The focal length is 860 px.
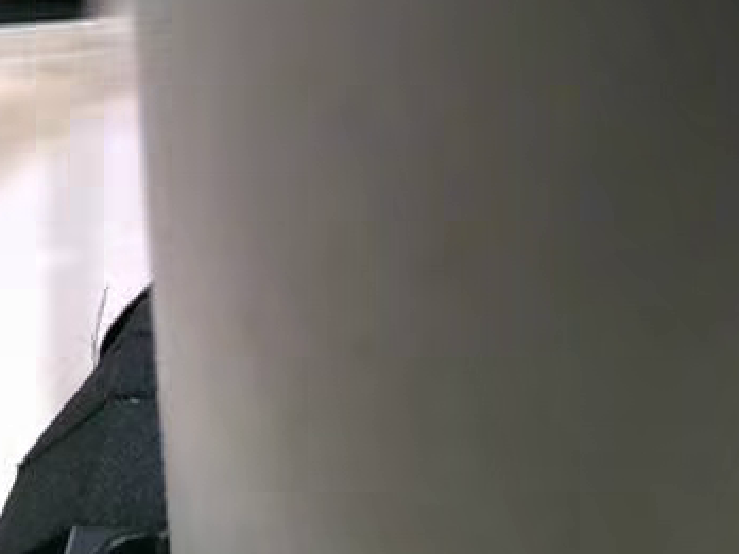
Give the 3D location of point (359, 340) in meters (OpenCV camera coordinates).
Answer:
(-0.001, 0.004, 0.053)

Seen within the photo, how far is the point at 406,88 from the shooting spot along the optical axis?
0.146ft

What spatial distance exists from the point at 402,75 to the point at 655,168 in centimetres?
1.4

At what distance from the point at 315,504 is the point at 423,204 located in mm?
25

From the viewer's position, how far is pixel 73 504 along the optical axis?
0.219 ft

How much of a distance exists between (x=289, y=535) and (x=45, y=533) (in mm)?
19

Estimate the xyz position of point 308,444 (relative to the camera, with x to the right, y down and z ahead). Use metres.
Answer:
(-0.004, 0.011, 0.059)

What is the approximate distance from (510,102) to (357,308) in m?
0.016

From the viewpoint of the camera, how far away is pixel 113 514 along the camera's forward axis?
0.219 feet

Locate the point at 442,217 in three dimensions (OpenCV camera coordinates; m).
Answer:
(0.004, -0.003, 0.047)

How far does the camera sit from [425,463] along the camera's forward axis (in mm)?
56

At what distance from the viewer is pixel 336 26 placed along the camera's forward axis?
4.5cm

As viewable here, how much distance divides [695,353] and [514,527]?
1.6 cm

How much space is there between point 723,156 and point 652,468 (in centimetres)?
2.0

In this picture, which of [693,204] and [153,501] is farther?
[153,501]

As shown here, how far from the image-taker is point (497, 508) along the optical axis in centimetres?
5.7

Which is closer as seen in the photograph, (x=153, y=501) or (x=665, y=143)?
(x=665, y=143)

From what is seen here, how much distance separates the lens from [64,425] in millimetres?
72

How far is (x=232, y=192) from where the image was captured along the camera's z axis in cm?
5.3

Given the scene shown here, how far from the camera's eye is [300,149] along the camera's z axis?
0.049 m
